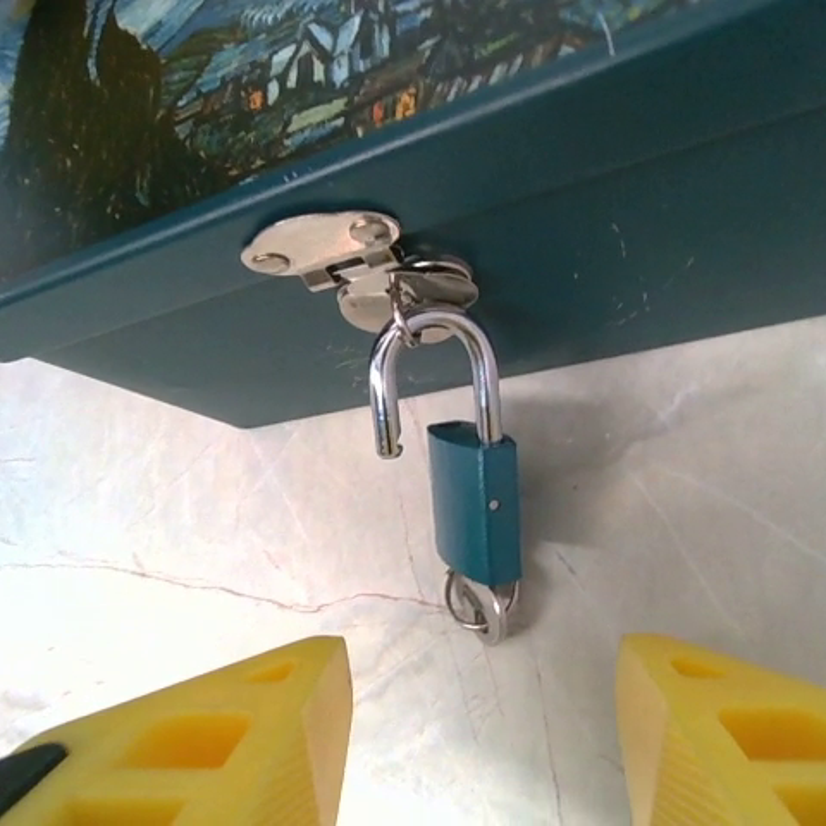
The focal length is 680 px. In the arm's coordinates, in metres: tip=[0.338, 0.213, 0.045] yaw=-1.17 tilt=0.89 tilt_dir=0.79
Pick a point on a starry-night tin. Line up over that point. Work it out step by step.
Starry-night tin: at (651, 155)
Where the gripper would land: (563, 667)
Error right in the image ≈ 0.033 m
Error up in the image ≈ 0.053 m
Image right, in the arm's axes = (cos(yaw), sin(yaw)) = (cos(-1.17), sin(-1.17)) = (0.390, -0.921)
Image up, in the arm's axes = (-sin(yaw), cos(yaw)) = (0.921, 0.390)
Move = error right × image right + error up × image up = 0.033 × (0.390, -0.921) + 0.053 × (0.921, 0.390) = (0.062, -0.010) m
Goal = tip + move = (0.338, 0.213) + (0.062, -0.010) = (0.400, 0.203) m
Distance to move = √(0.062² + (-0.010)²) = 0.063 m
Lined up to begin with (within 0.02 m)? 0.063 ≥ 0.02, so no
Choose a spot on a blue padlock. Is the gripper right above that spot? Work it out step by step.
Blue padlock: at (475, 499)
Where the gripper would land: (563, 667)
Error right in the image ≈ -0.006 m
Error up in the image ≈ 0.026 m
Image right, in the arm's axes = (cos(yaw), sin(yaw)) = (cos(-1.17), sin(-1.17)) = (0.390, -0.921)
Image up, in the arm's axes = (-sin(yaw), cos(yaw)) = (0.921, 0.390)
Move = error right × image right + error up × image up = -0.006 × (0.390, -0.921) + 0.026 × (0.921, 0.390) = (0.022, 0.016) m
Goal = tip + move = (0.338, 0.213) + (0.022, 0.016) = (0.360, 0.229) m
Distance to move = √(0.022² + 0.016²) = 0.027 m
Lined up (within 0.02 m)? 0.027 ≥ 0.02, so no
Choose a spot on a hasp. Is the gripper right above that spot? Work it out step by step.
Hasp: at (327, 246)
Where the gripper would land: (563, 667)
Error right in the image ≈ -0.007 m
Error up in the image ≈ 0.052 m
Image right, in the arm's axes = (cos(yaw), sin(yaw)) = (cos(-1.17), sin(-1.17)) = (0.390, -0.921)
Image up, in the arm's axes = (-sin(yaw), cos(yaw)) = (0.921, 0.390)
Move = error right × image right + error up × image up = -0.007 × (0.390, -0.921) + 0.052 × (0.921, 0.390) = (0.045, 0.027) m
Goal = tip + move = (0.338, 0.213) + (0.045, 0.027) = (0.383, 0.240) m
Distance to move = √(0.045² + 0.027²) = 0.052 m
Lined up (within 0.02 m)? 0.052 ≥ 0.02, so no
